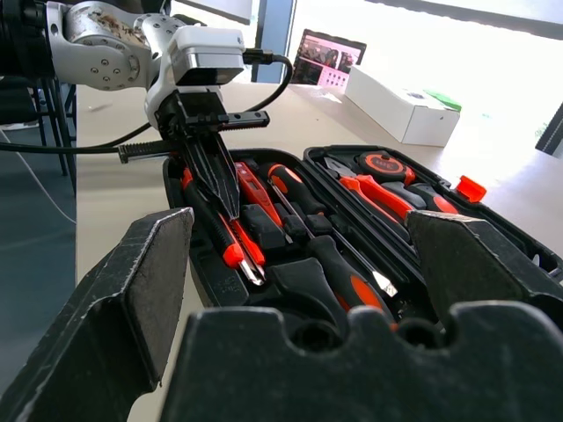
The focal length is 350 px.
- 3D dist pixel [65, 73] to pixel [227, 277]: 21 centimeters
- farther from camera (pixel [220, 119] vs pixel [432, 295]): Pixel [220, 119]
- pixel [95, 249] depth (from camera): 24 centimeters
